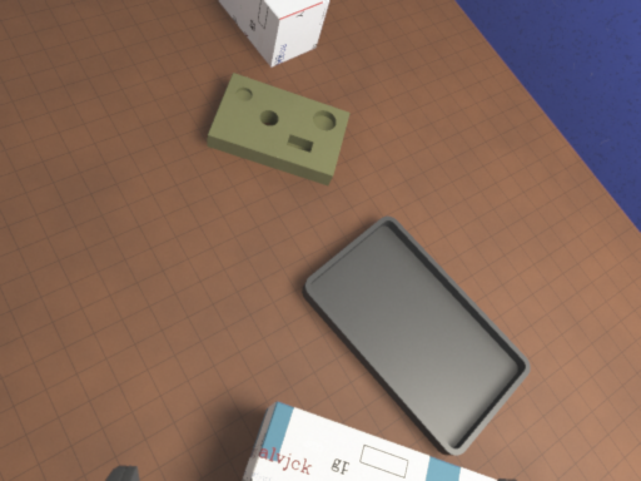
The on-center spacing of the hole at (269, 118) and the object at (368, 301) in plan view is 7.6 in.
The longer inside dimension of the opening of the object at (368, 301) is 5.7 in.
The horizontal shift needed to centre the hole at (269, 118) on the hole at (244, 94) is 1.1 in.
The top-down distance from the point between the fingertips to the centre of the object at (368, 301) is 5.9 in.
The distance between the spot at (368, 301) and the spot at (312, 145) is 5.1 in.
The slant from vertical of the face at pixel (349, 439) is 90 deg.
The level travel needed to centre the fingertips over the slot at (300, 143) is 9.1 in.
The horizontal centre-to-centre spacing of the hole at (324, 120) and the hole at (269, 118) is 1.7 in.
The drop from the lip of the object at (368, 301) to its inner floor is 0.4 in.
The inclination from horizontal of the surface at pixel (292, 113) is 0 deg.
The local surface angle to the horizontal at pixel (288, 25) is 90 deg.
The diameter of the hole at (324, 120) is 0.8 in.
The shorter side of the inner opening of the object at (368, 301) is 3.3 in.
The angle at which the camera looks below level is 64 deg.
